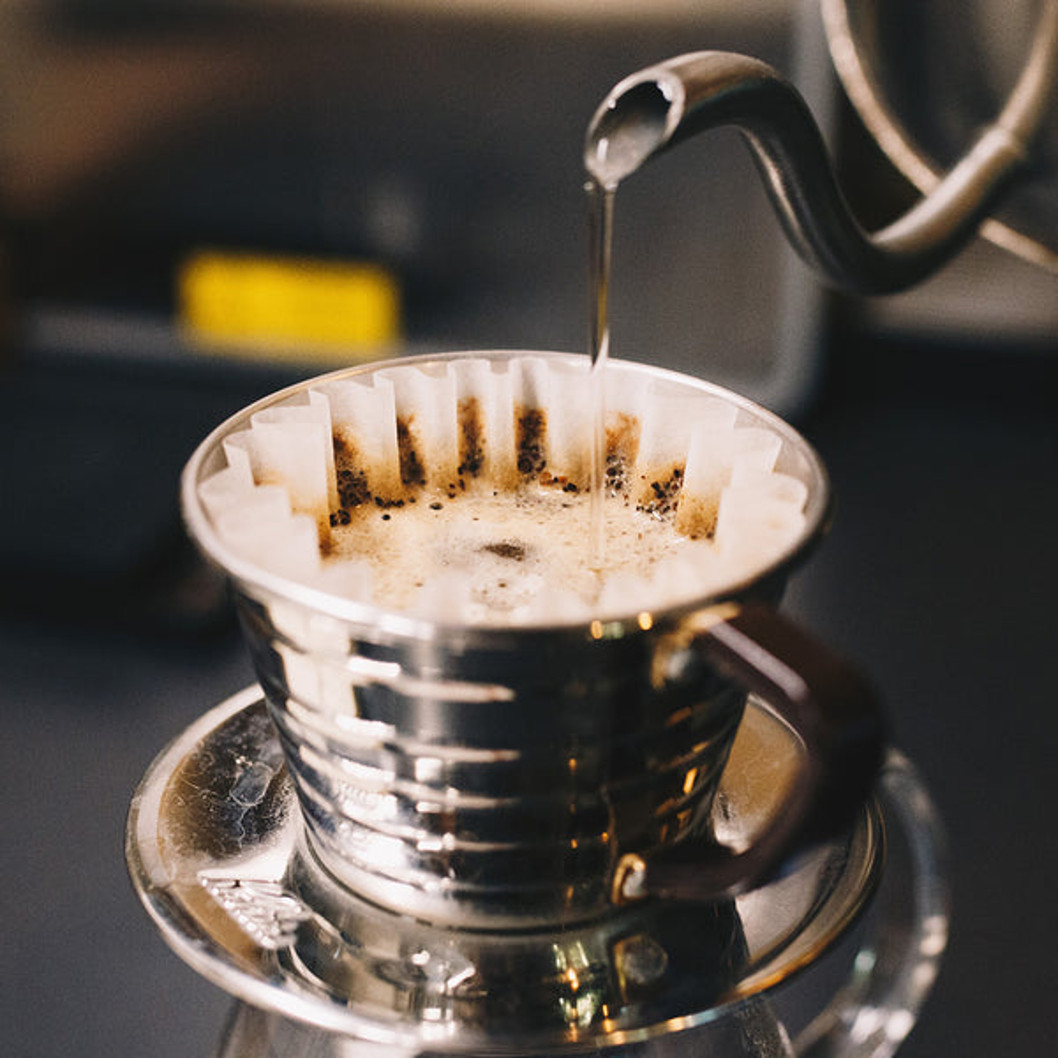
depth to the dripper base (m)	0.29
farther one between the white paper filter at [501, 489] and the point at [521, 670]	white paper filter at [501, 489]
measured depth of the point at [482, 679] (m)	0.26
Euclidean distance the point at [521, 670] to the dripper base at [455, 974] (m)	0.06
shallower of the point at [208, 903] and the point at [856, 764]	point at [856, 764]
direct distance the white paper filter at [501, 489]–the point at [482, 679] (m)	0.10
